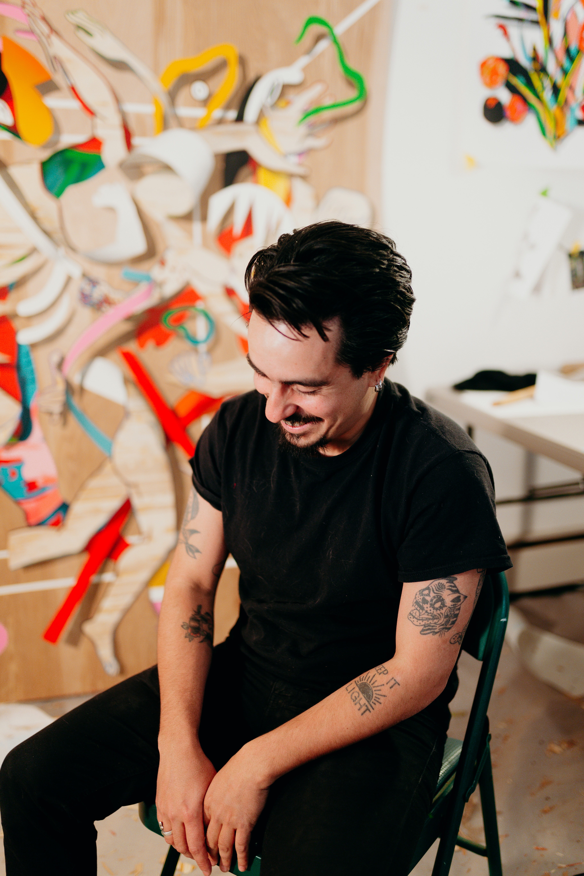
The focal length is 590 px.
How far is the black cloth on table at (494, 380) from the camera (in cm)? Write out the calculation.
Edges: (456, 383), (533, 385)
Actual size ≈ 27.0 cm
Size in the image = √((533 − 456)² + (385 − 383)²) = 77 px
Depth = focal length × actual size ÷ size in the image = 590 × 27.0 ÷ 77 = 206.9 cm
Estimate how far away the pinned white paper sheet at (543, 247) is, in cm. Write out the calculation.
Edges: (556, 202), (510, 294)
Actual size ≈ 37.3 cm
Size in the image = √((556 − 510)² + (294 − 202)²) = 103 px
Depth = focal length × actual size ÷ size in the image = 590 × 37.3 ÷ 103 = 213.7 cm
